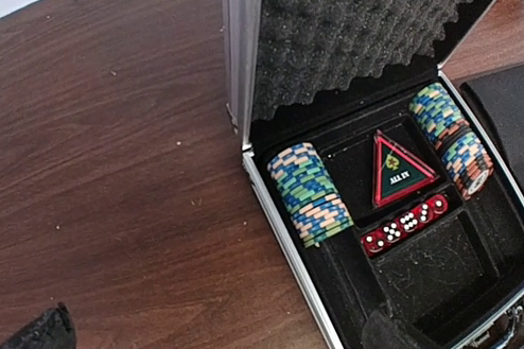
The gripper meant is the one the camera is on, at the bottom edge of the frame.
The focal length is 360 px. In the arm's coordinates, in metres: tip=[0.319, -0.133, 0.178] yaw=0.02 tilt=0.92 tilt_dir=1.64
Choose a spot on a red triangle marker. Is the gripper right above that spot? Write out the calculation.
Red triangle marker: at (400, 172)
Where the gripper would land: (237, 326)
Gap right in the image ≈ 0.138 m
Gap up in the image ≈ 0.111 m
Image right, in the arm's axes = (cos(yaw), sin(yaw)) = (cos(0.02), sin(0.02)) = (1.000, 0.020)
Image up, in the arm's axes = (-sin(yaw), cos(yaw)) = (-0.020, 1.000)
Move = gap right · image right + gap up · image up = 0.138 · (1.000, 0.020) + 0.111 · (-0.020, 1.000) = (0.136, 0.114) m
Target = tip + move = (0.319, -0.133) + (0.136, 0.114) = (0.455, -0.019) m
Length of the move = √(0.136² + 0.114²) = 0.177 m
Lined up (within 0.02 m)? 0.177 ≥ 0.02, so no
